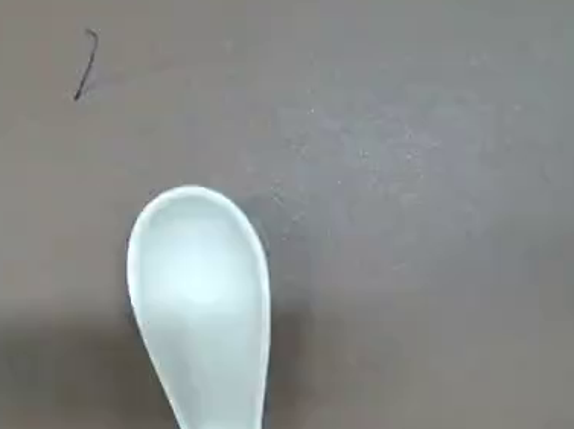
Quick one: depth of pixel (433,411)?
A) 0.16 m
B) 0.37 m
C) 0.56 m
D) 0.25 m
A)
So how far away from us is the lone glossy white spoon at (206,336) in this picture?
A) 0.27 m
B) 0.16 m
B)
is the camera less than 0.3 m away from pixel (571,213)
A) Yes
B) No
A)
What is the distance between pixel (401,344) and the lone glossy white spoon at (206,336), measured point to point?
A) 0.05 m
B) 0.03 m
A)
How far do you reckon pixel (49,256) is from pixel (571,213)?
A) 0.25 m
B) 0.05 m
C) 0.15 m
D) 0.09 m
C)
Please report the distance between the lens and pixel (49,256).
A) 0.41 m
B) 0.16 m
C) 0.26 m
B)
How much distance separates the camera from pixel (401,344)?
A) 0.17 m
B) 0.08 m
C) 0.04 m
A)
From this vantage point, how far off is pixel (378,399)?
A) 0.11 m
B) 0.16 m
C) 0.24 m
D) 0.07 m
B)
